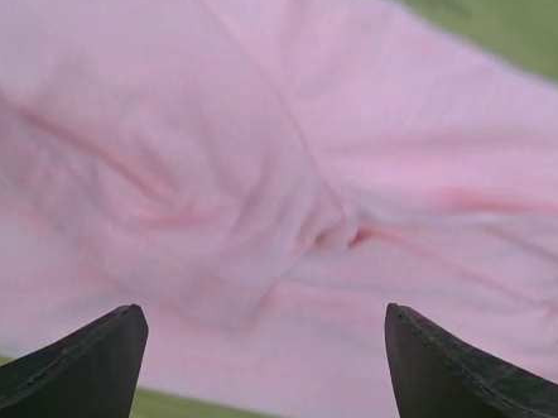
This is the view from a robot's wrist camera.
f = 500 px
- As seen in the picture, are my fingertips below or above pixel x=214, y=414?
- In the picture, the fingertips are above pixel x=214, y=414.
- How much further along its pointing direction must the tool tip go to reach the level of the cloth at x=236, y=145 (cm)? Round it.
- 11 cm or so.
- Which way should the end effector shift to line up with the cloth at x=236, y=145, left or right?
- I'd say left.
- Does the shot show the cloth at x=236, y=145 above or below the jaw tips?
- In the shot, the cloth at x=236, y=145 is above the jaw tips.
